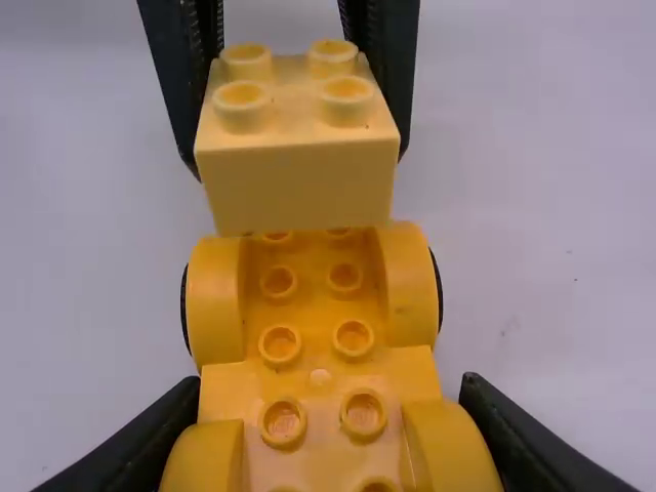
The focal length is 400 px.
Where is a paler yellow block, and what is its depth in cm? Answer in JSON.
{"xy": [297, 148], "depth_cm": 6.3}
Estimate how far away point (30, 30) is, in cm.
23.7
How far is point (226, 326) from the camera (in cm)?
8.8
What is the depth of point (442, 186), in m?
0.159
